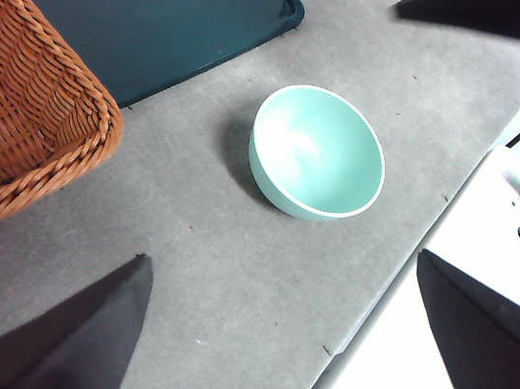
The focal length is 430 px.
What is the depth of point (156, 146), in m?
0.353
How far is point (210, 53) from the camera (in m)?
0.413
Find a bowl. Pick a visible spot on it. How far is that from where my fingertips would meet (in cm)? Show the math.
Where the fingertips would meet: at (289, 264), depth ≈ 12.3 cm
Bowl: at (318, 150), depth ≈ 42.5 cm
Forward = object depth − fingertip depth = 42.5 − 12.3 = 30.2 cm
Right of the fingertips ≈ 3.0 cm
Down from the fingertips ≈ -3.8 cm
Total distance = √(forward² + right² + down²) = √(30.2² + 3.0² + (-3.8)²) = 30.6 cm
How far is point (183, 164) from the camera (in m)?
0.356
